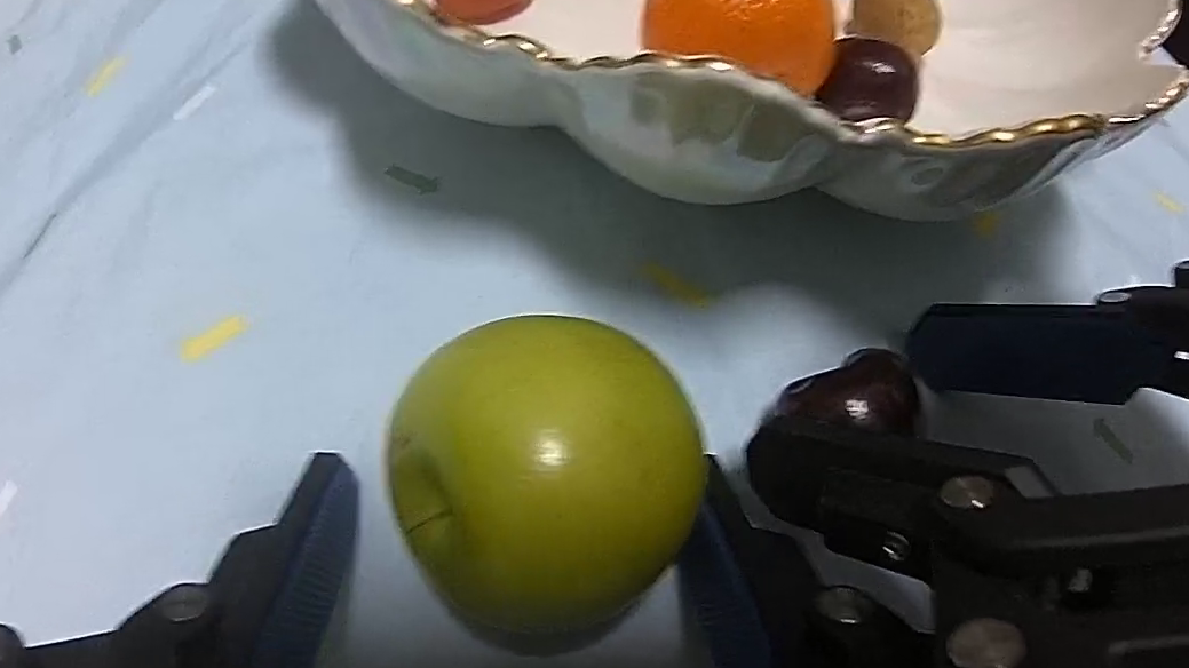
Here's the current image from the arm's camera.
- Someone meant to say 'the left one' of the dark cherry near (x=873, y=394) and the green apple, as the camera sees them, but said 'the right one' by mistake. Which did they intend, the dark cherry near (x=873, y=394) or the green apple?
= the green apple
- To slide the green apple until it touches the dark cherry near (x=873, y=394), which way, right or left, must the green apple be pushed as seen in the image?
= right
